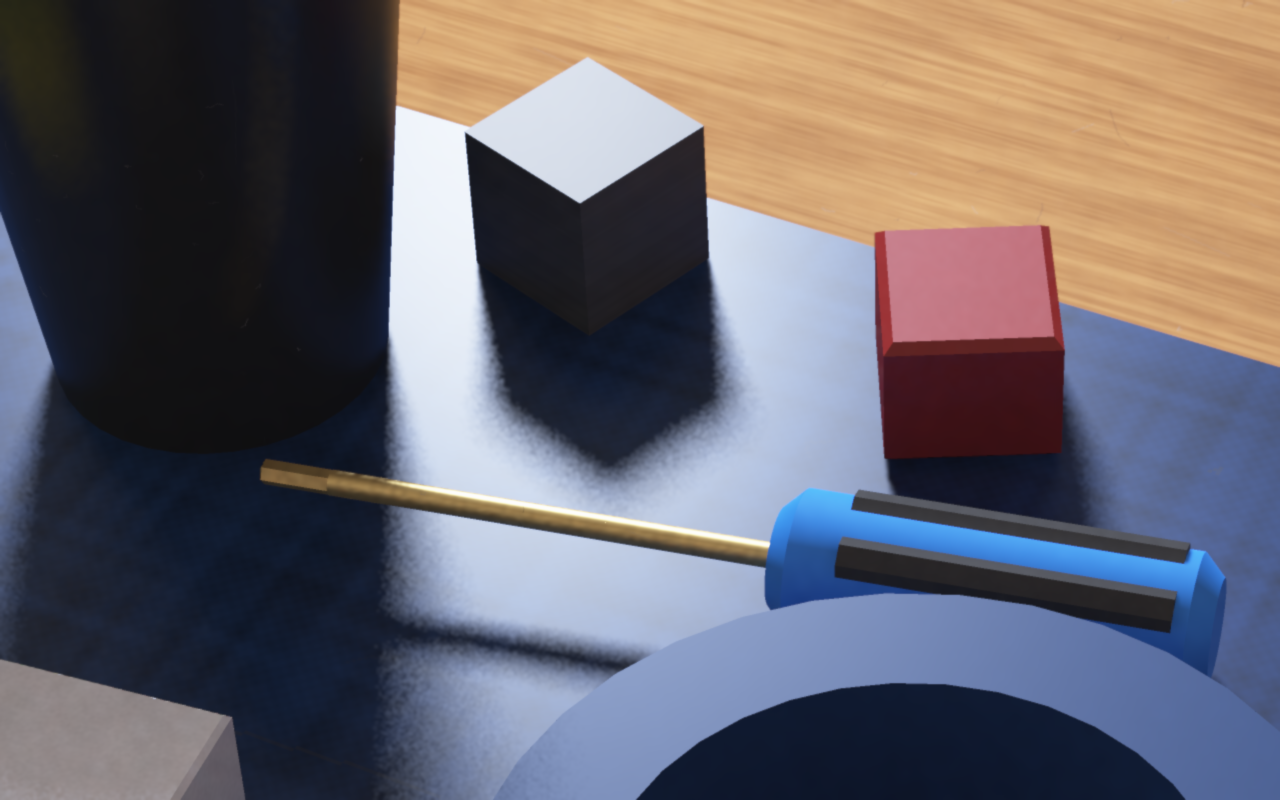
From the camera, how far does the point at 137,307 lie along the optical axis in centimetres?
54.7

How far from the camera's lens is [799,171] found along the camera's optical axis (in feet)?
5.423

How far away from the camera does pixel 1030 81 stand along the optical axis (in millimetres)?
1693

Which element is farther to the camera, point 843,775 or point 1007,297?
point 1007,297

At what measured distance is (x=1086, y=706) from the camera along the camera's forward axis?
1.605 ft

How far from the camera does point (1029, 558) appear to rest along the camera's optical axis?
0.515 metres

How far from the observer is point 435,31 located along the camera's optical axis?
1.740 m

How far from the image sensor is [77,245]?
0.542 m

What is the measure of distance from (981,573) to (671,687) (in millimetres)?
47

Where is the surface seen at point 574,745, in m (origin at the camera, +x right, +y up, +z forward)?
(-0.008, -0.043, 0.488)

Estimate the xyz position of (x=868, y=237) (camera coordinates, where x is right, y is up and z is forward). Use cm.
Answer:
(9.4, 6.7, 161.8)

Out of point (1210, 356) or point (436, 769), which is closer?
point (436, 769)

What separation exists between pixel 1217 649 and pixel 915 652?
1.90 inches

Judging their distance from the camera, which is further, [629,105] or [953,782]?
[629,105]

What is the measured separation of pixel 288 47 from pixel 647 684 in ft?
0.320

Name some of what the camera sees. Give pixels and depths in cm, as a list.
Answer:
- cube (588, 194): 57.0 cm
- screwdriver (888, 554): 51.7 cm

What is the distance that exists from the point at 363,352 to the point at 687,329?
0.049 metres

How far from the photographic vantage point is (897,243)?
0.563m
